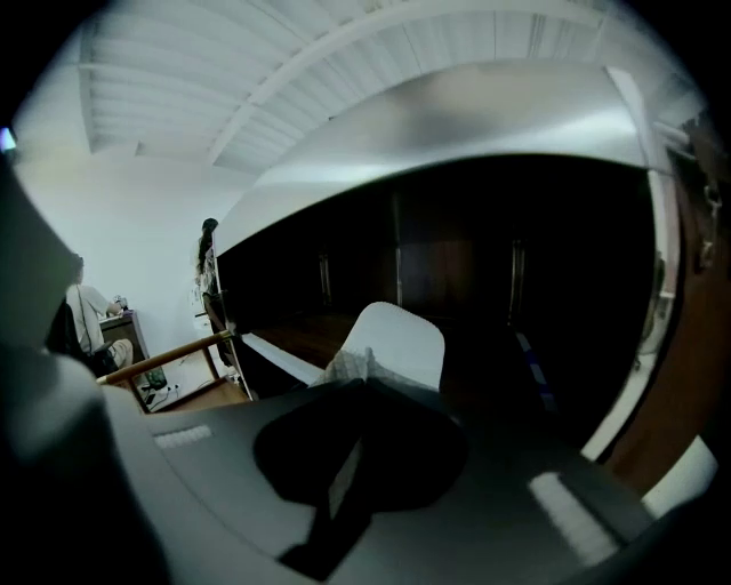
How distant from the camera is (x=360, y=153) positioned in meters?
0.11

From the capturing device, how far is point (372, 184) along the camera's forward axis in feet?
0.38

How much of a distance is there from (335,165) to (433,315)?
0.52m

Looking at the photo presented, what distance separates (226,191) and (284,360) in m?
3.13

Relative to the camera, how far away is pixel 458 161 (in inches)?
3.13

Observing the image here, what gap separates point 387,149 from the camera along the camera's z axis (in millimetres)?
97

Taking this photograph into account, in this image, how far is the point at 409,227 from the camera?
528 mm

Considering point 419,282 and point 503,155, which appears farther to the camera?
point 419,282

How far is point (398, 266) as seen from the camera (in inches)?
22.70

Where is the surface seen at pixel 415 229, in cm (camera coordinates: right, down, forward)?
(15.1, -20.4, 52.0)

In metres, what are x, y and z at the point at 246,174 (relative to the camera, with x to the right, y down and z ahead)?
(-2.022, -1.988, 2.198)

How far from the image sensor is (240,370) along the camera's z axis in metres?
0.46

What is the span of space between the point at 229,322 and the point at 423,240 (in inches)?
25.46

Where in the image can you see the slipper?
(394, 341)

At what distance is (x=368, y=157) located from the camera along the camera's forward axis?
0.346 ft

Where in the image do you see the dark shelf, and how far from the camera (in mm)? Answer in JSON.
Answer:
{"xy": [457, 285], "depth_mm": 486}

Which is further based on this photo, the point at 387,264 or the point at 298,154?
the point at 387,264

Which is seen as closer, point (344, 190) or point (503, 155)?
point (503, 155)

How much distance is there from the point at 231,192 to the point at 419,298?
317.2 centimetres
